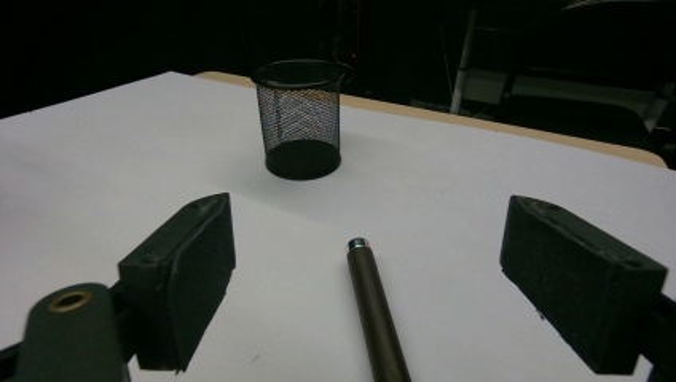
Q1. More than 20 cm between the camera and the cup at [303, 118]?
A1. Yes

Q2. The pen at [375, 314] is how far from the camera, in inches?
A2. The camera is 8 in from the pen at [375, 314].

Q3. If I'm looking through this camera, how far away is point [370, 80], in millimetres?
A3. Around 1977 mm.

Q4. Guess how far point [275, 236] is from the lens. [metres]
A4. Estimated at 0.29 m.

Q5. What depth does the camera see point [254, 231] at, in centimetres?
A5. Point [254, 231] sits about 29 cm away.

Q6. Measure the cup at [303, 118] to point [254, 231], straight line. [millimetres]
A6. It's about 110 mm.

